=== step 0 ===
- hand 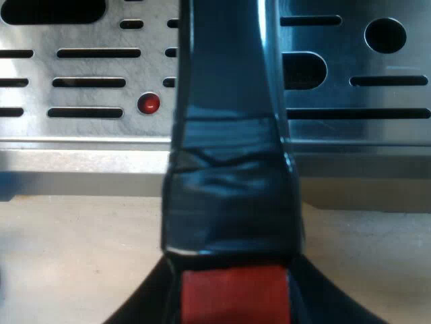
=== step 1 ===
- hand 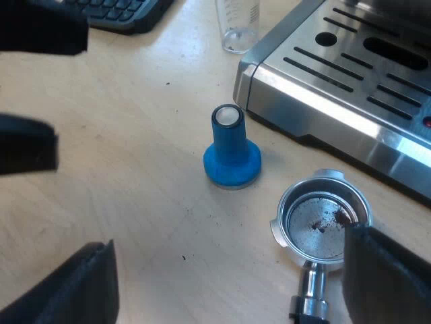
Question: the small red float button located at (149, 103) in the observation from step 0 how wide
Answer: 0.4 inches

